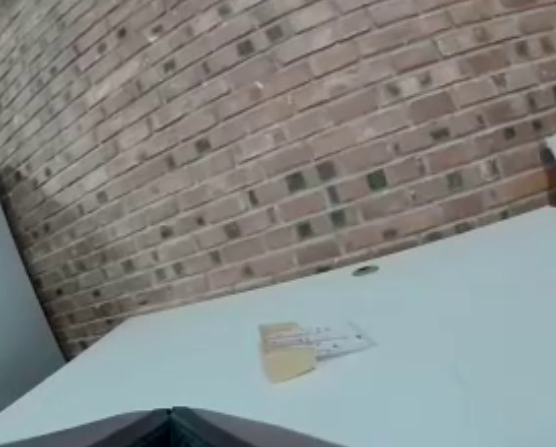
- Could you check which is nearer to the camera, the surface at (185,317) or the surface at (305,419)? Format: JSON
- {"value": "surface at (305,419)"}
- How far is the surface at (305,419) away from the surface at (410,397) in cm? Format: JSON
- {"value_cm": 11.1}
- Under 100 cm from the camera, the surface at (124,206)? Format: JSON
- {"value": true}
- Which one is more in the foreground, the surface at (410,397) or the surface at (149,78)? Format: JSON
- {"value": "surface at (410,397)"}
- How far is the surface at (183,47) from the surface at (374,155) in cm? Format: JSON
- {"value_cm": 54.9}
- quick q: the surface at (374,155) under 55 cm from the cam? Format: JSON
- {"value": false}
